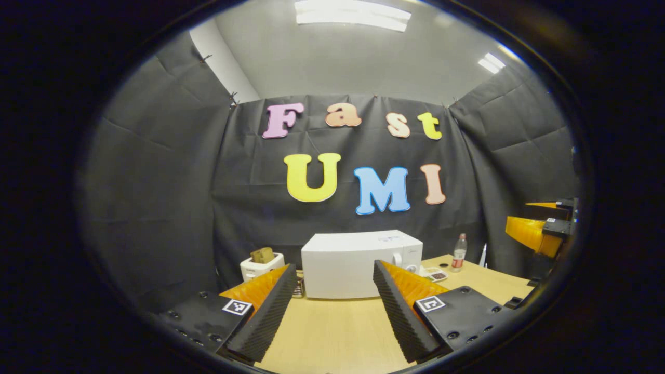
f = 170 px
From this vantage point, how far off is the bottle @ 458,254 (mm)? 588 millimeters.
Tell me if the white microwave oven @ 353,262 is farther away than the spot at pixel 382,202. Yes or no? No.
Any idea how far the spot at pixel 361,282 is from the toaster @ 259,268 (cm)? 39.1 centimeters.
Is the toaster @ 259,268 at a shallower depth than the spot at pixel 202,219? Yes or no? Yes.
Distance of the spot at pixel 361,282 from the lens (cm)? 52.9 centimeters.
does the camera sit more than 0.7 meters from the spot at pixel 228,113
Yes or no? Yes.
